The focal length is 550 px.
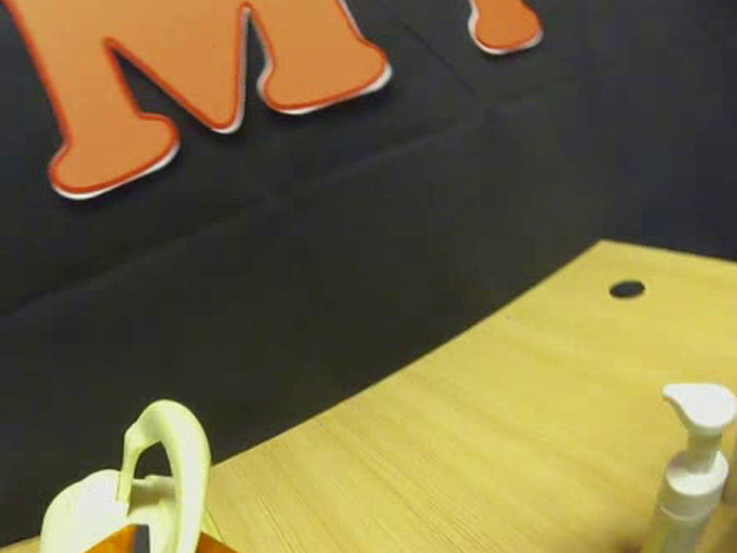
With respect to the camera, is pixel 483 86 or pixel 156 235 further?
pixel 483 86

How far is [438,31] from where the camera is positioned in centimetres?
63.6

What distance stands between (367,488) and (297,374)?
0.602 feet

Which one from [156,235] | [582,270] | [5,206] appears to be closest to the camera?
[5,206]

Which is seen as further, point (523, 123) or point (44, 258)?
point (523, 123)

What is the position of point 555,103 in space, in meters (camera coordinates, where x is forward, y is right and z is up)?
(0.809, 0.331, 0.311)

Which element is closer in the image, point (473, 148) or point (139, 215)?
point (139, 215)

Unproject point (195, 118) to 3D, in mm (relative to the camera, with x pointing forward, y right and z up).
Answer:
(491, -160, 181)

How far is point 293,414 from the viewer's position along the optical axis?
66.8 centimetres

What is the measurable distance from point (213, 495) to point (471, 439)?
326 millimetres

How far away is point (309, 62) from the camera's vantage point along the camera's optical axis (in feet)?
1.781

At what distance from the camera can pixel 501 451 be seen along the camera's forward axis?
562mm

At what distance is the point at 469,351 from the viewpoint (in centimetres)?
78.9

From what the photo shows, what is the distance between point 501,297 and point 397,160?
1.003ft

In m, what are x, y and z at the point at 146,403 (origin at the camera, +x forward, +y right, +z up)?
(0.549, -0.244, -0.164)

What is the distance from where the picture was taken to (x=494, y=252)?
30.87 inches

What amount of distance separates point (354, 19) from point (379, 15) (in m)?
0.040

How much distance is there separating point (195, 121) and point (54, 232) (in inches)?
7.42

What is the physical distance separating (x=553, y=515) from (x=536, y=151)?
0.577m

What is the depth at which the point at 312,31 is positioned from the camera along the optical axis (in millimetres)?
537

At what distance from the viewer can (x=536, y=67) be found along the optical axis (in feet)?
2.533

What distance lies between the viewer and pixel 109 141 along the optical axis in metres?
0.444

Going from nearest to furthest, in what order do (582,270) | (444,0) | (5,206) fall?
(5,206)
(444,0)
(582,270)
